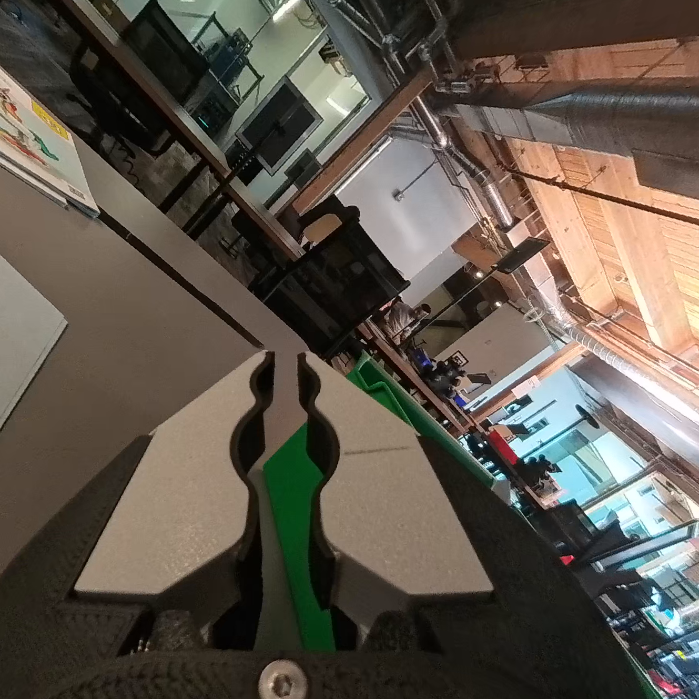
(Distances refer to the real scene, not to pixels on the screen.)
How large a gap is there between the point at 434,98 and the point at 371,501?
5937 mm

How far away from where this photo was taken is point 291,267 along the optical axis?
2023mm

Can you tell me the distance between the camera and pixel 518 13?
3861mm

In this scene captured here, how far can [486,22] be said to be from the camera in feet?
13.72

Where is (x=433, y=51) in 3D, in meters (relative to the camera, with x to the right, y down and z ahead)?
(0.719, -2.816, 4.617)

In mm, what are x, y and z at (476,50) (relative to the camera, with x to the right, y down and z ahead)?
(1057, -2644, 4394)

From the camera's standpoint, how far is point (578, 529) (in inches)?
150.44

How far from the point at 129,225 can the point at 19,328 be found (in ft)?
0.81

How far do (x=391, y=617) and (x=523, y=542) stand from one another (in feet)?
0.09

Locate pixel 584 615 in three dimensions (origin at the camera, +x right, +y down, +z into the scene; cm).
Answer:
(3.3, 3.9, 6.3)

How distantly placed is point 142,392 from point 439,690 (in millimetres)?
216

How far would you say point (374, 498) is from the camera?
0.08m

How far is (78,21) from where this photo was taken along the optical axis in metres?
1.64

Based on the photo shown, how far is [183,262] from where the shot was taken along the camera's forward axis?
444mm

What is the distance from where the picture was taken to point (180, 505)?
72mm

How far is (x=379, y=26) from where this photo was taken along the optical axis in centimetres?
498.9
